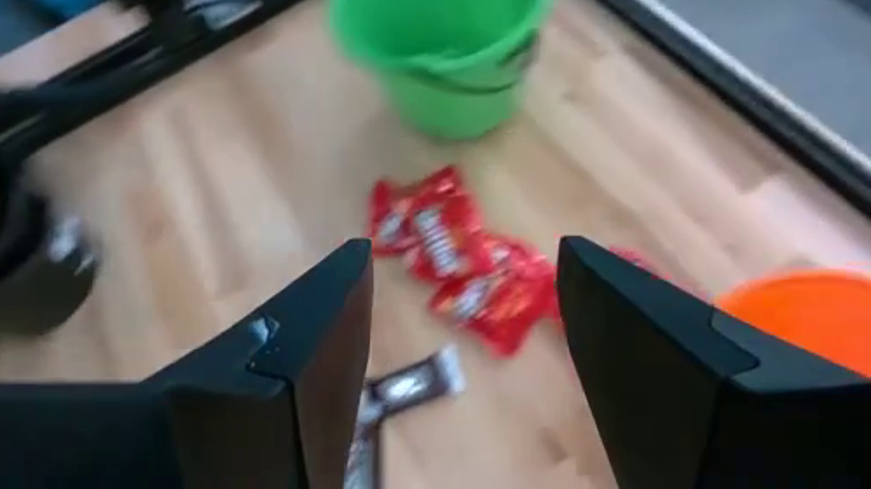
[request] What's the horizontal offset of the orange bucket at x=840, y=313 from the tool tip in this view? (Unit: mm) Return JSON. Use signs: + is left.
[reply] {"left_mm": -206}
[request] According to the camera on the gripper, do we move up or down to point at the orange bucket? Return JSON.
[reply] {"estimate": "down"}
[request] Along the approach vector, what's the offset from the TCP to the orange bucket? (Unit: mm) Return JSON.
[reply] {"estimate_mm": 152}
